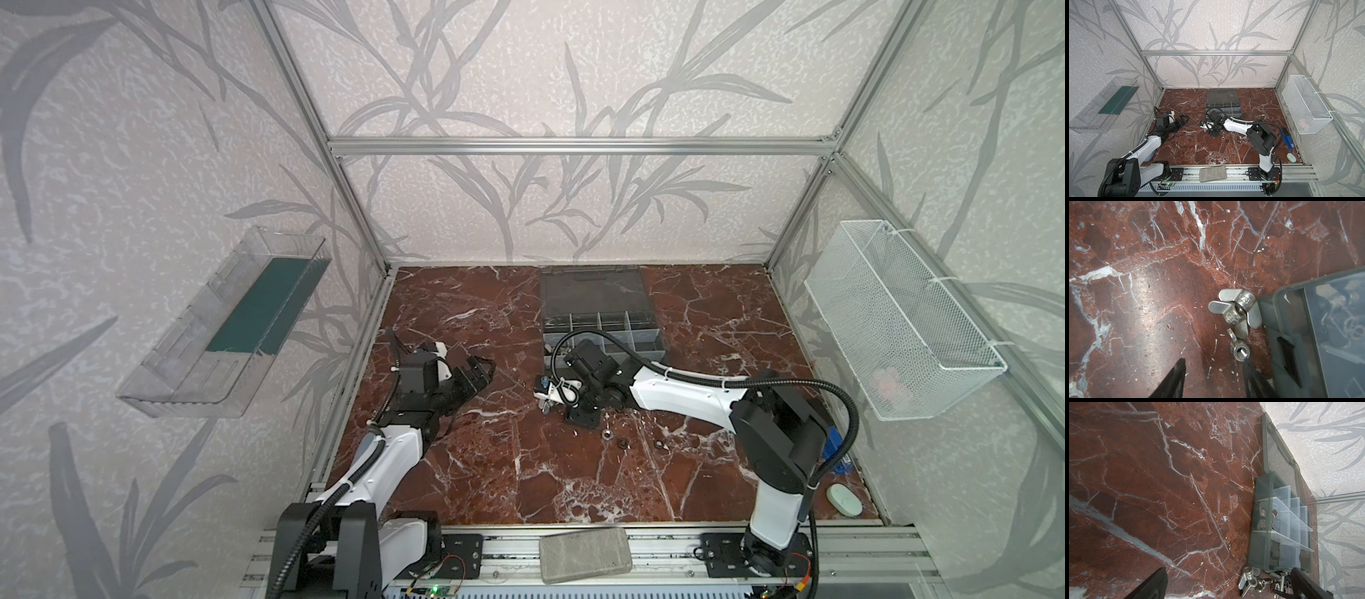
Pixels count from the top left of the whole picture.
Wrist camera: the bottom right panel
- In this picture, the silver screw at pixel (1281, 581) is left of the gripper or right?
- right
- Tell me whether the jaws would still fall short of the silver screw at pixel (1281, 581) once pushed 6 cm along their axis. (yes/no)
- yes
